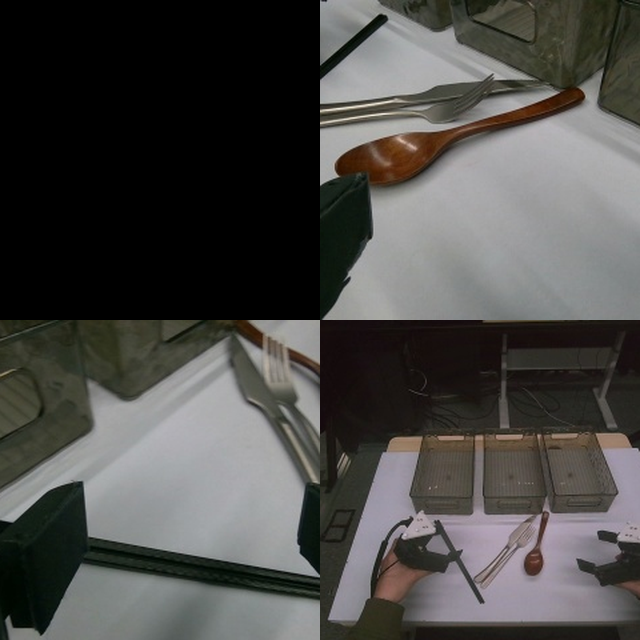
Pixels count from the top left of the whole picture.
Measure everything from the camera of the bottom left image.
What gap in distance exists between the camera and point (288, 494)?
17.3 centimetres

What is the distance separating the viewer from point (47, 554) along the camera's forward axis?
71 millimetres

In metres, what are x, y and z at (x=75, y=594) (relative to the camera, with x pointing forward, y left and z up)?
(0.138, 0.040, -0.054)

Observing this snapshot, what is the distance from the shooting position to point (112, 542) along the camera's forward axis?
0.152 metres

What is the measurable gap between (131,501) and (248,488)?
71 millimetres

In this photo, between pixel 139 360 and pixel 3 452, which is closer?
pixel 3 452

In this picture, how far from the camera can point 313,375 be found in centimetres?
24.6

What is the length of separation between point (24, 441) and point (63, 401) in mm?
31

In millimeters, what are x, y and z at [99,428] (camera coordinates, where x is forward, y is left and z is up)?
(203, 42, 36)

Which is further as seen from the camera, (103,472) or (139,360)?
(139,360)

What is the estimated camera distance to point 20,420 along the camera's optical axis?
0.200 metres

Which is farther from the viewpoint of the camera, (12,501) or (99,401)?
(99,401)

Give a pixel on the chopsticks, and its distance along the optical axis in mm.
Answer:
[186, 565], 145 mm

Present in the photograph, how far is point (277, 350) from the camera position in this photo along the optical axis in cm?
25.5

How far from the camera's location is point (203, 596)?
13.7cm

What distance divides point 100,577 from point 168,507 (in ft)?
0.173

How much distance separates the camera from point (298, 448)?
0.188m

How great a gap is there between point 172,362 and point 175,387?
2.0cm
